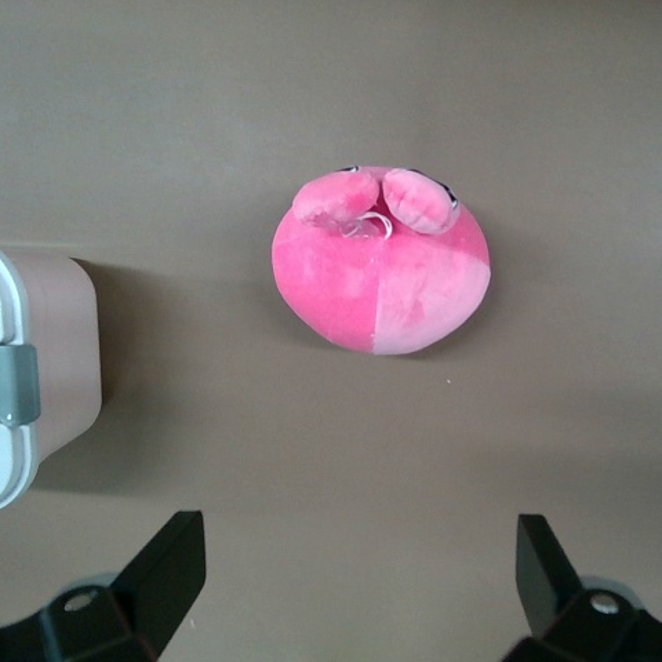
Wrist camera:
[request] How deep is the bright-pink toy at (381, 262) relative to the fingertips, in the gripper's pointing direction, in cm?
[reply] 24.2 cm.
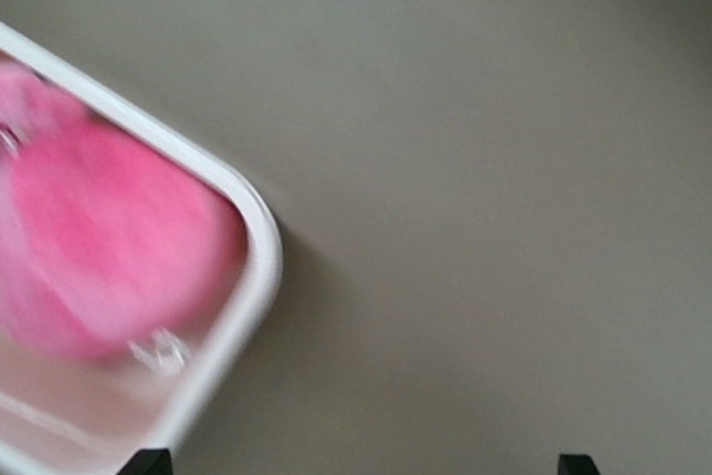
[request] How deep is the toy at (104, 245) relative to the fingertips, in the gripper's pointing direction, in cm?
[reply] 24.8 cm.
